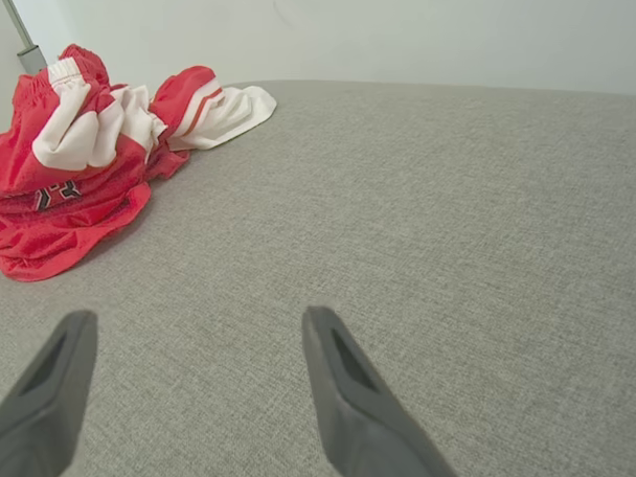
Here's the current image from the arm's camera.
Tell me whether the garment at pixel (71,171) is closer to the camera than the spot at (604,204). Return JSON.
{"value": false}

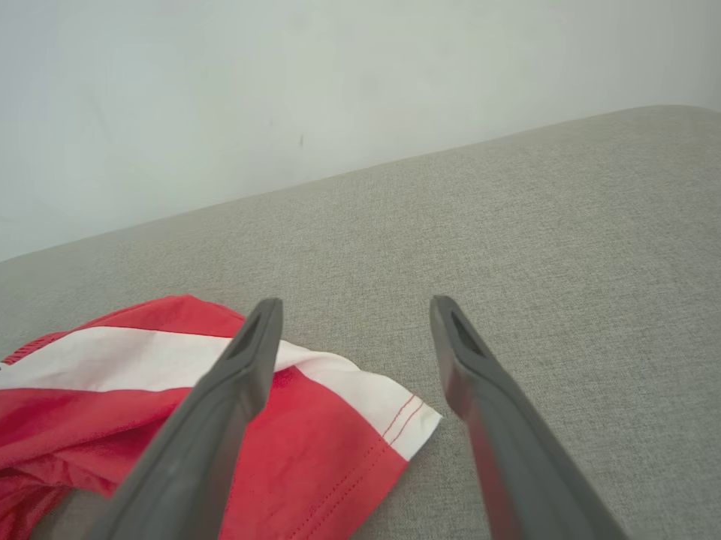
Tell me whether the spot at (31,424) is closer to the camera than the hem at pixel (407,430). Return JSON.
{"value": false}

